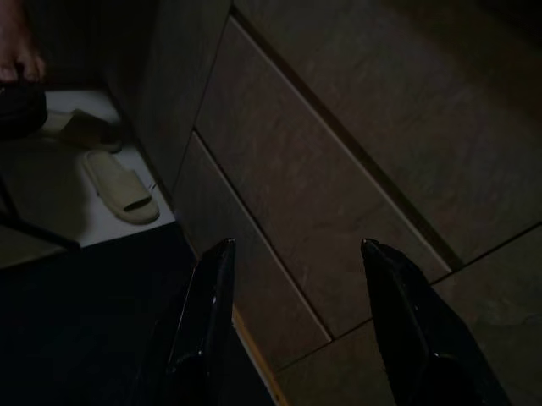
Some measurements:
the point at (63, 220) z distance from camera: 0.81 m.
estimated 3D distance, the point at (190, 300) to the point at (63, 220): 0.87 m.
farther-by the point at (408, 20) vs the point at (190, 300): 0.25 m.
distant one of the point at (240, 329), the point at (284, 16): The point at (240, 329).
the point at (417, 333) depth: 0.07 m.
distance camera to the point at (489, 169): 0.30 m.
